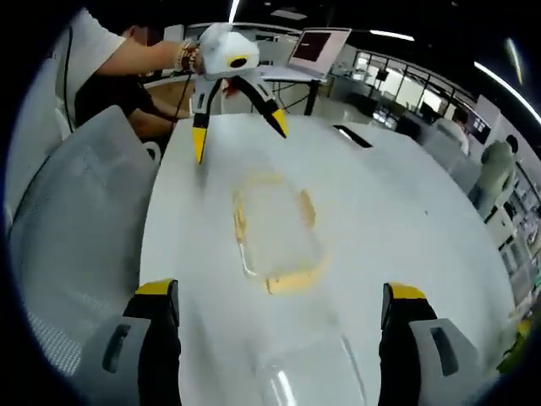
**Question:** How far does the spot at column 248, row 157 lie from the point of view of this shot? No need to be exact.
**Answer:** 36 cm

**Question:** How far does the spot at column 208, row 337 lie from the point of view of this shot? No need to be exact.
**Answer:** 14 cm

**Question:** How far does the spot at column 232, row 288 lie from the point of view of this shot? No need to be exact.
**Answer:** 19 cm

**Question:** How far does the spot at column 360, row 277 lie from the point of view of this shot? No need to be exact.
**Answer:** 22 cm

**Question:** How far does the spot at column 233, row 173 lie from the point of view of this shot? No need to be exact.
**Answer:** 32 cm

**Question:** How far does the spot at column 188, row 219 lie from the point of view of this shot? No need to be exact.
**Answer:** 24 cm

